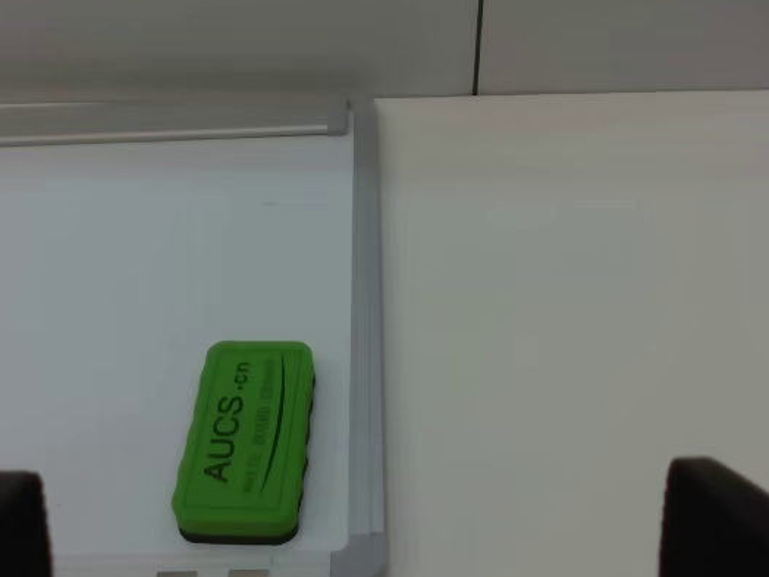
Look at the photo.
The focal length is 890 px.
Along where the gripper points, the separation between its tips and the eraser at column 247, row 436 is 26.5 centimetres.
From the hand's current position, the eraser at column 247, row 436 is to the left.
